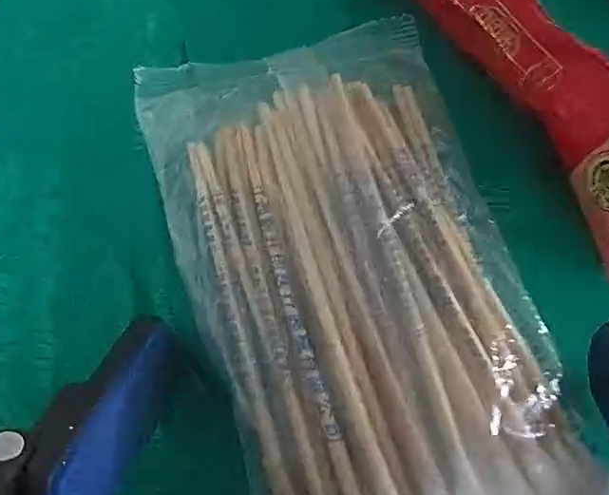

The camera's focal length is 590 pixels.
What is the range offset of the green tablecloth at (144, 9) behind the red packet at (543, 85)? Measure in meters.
0.042

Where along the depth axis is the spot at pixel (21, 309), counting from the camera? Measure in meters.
0.129

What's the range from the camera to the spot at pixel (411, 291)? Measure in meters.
0.116

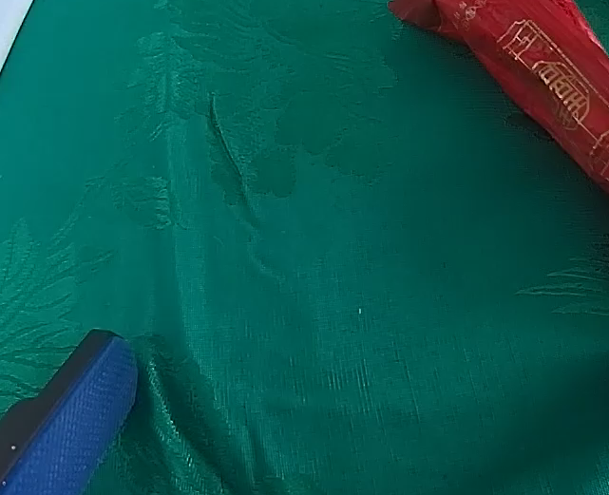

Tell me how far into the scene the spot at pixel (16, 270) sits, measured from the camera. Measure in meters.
0.134

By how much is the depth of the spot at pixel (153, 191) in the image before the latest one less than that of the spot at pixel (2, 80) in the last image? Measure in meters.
0.028

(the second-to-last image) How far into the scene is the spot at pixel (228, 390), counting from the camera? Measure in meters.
0.118

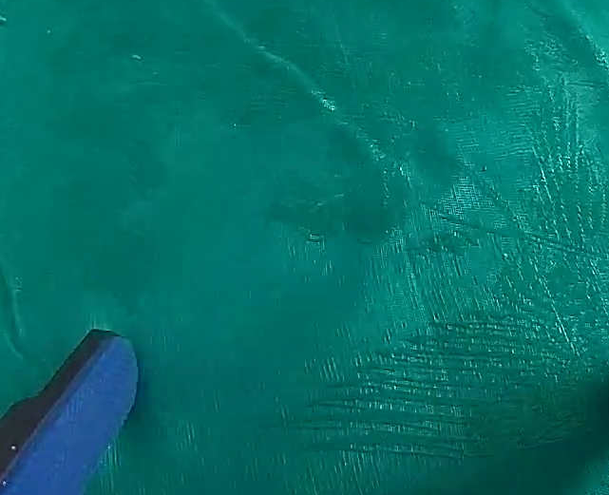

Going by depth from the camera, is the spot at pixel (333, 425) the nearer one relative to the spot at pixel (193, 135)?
Yes.

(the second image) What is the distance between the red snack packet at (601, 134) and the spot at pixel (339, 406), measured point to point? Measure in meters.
0.078

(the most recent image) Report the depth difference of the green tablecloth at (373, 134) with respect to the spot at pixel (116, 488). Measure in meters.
0.035

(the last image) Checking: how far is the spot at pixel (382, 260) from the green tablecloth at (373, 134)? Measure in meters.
0.035

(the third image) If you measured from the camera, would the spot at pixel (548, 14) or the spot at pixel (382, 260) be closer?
spot at pixel (382, 260)

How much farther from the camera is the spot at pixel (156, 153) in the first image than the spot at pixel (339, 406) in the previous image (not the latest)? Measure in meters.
0.034

